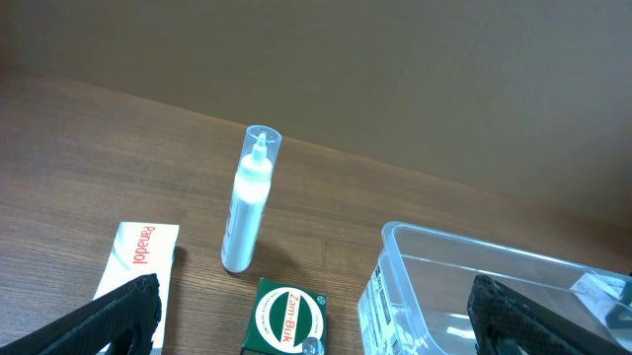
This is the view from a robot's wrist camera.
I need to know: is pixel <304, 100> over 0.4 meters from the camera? Yes
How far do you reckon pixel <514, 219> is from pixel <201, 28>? 0.665 meters
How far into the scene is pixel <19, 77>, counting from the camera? 0.503 meters
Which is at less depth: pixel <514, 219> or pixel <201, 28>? Pixel <201, 28>
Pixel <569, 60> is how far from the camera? 0.556 meters
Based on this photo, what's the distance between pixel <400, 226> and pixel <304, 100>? 0.372 meters
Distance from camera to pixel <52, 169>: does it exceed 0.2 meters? Yes
